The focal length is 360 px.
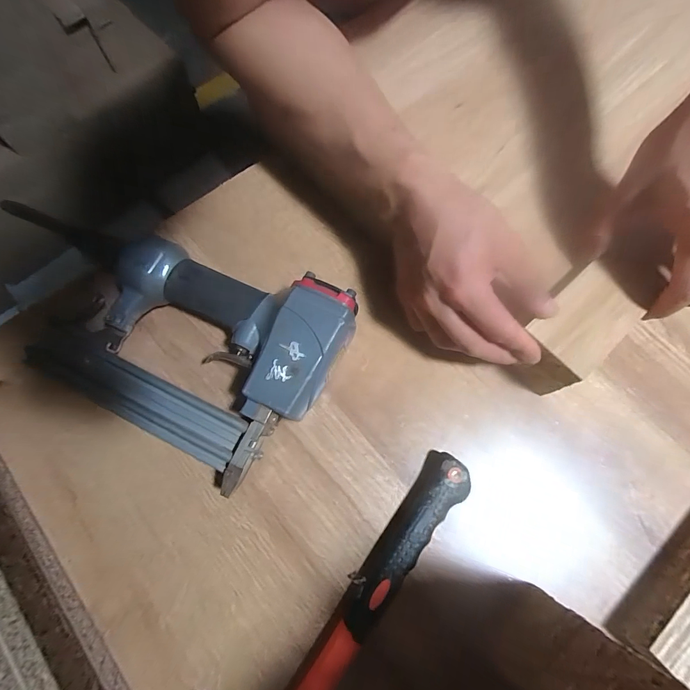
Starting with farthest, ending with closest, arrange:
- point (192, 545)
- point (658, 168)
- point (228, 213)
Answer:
point (228, 213) → point (192, 545) → point (658, 168)

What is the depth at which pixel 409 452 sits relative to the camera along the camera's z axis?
0.982ft

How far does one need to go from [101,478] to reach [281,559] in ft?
0.513

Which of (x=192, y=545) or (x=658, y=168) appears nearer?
(x=658, y=168)

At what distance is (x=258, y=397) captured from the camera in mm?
257

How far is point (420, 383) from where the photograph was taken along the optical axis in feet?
1.045

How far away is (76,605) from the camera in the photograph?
25.5 cm

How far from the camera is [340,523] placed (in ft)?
0.922

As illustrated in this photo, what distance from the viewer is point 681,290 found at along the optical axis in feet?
0.814

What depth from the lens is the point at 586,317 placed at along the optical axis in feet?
0.895

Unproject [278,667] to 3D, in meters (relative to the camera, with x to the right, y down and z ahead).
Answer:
(-0.046, 0.221, 0.251)

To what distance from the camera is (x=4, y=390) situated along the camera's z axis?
30.1 centimetres

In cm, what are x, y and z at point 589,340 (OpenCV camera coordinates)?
(17.9, -0.3, 26.6)

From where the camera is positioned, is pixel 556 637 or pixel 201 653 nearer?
pixel 556 637

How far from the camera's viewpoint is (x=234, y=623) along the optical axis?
0.260 metres

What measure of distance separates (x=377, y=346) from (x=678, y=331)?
27.3cm

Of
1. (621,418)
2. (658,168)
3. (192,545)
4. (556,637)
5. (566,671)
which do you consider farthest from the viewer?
(621,418)

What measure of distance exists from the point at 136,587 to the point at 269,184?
1.204 feet

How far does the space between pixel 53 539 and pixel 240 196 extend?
334 millimetres

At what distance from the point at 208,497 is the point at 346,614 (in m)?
0.131

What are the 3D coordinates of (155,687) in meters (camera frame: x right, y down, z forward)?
(-0.126, 0.228, 0.243)

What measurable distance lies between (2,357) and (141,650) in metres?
0.253

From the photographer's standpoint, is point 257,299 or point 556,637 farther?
point 257,299
